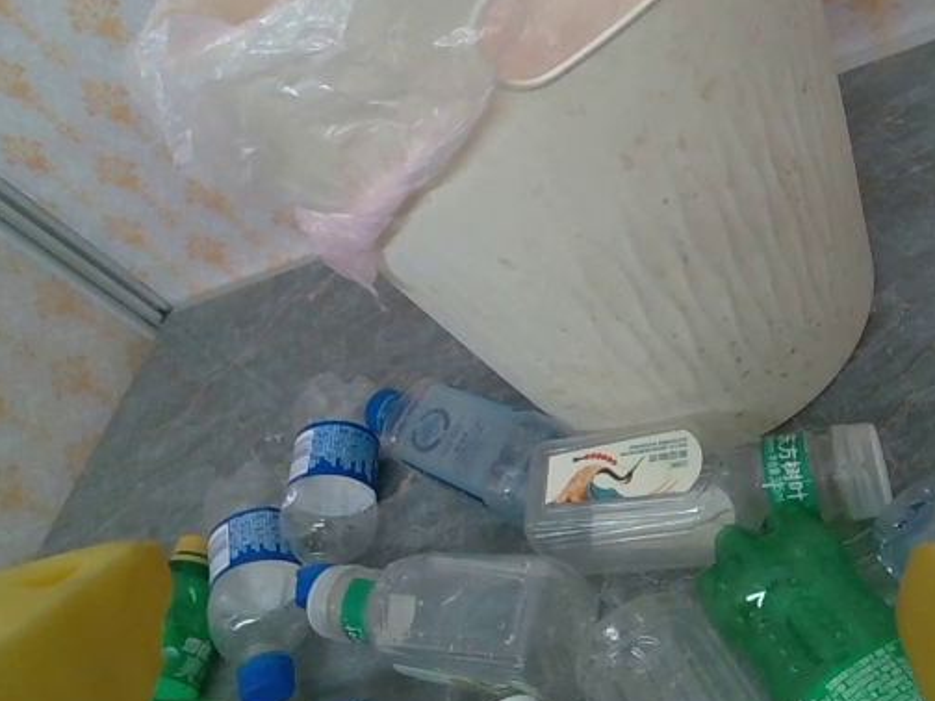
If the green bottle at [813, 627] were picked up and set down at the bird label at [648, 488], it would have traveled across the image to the left.
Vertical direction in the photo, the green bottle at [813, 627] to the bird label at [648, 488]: up.
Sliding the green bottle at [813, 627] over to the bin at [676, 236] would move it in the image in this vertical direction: up.
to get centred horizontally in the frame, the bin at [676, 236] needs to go left.
